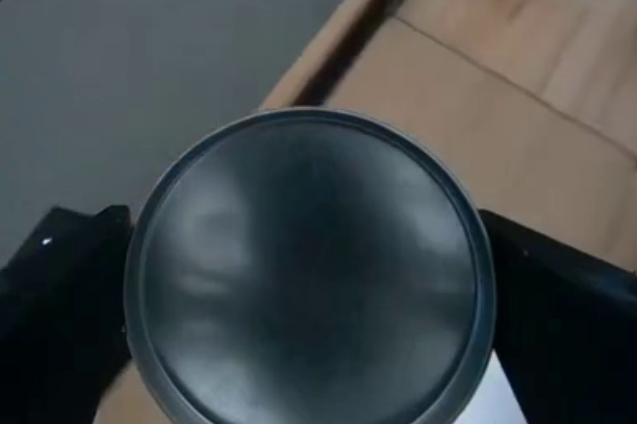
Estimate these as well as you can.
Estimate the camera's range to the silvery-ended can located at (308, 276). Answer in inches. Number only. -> 4
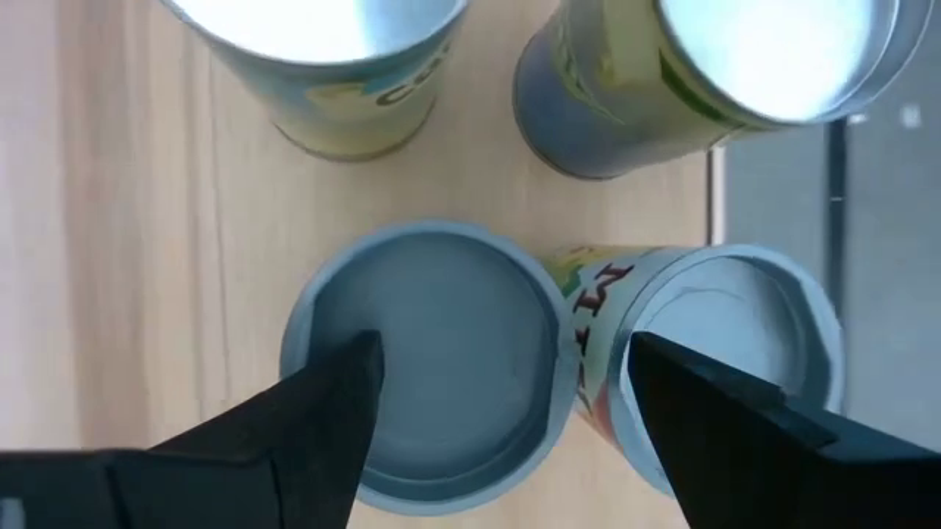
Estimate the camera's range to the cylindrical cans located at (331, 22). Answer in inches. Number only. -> 3
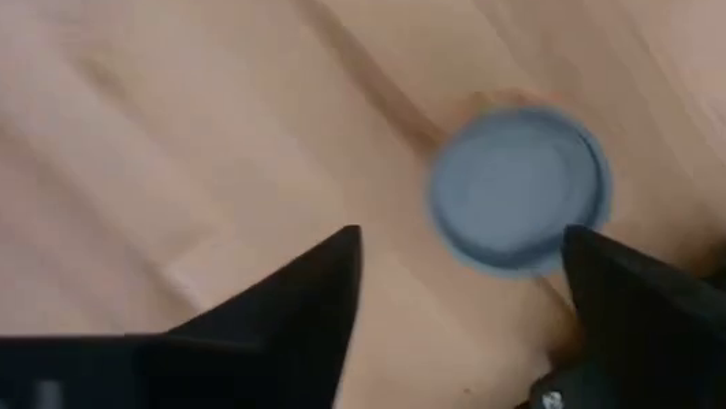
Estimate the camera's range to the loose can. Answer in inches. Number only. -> 6
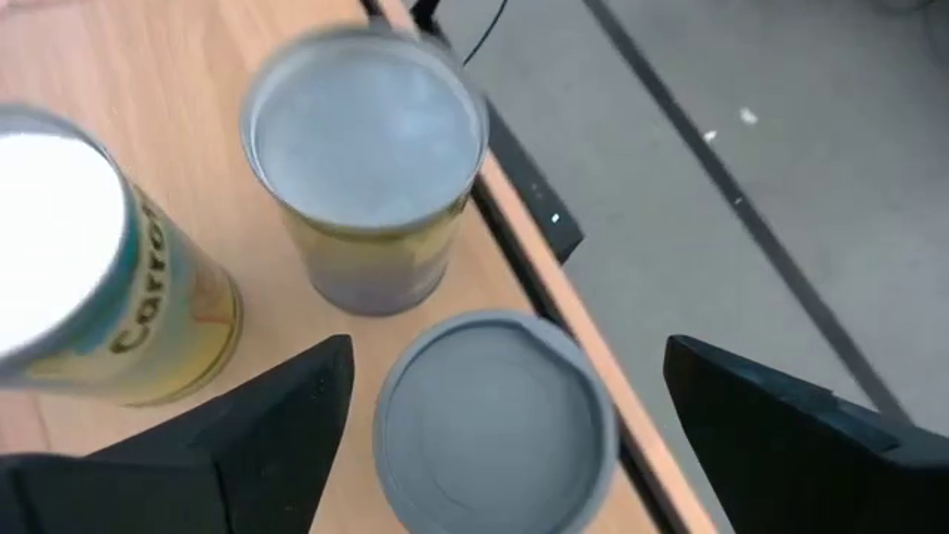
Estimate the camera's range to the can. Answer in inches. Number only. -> 5
